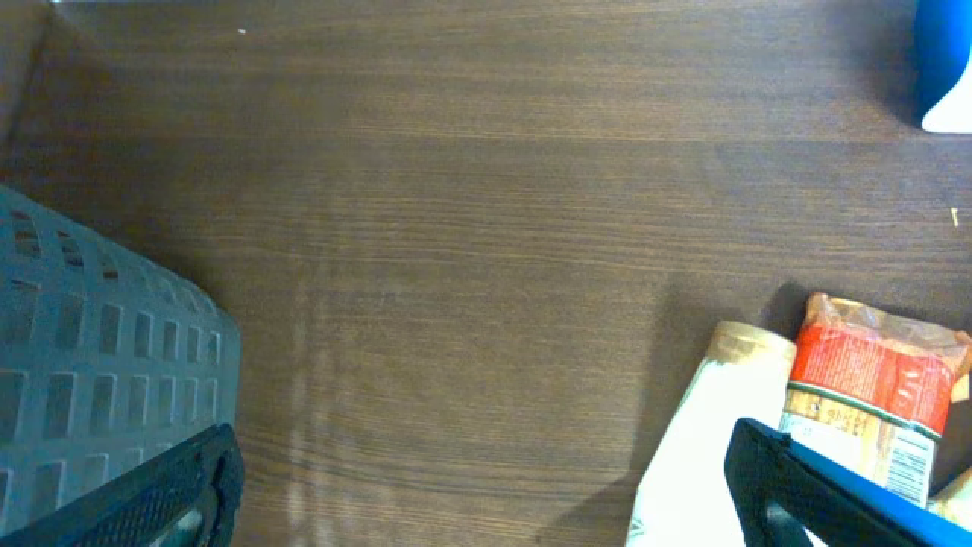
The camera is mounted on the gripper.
Along where the gripper points, the separation between its tips and the grey basket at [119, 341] is 13.7 centimeters.
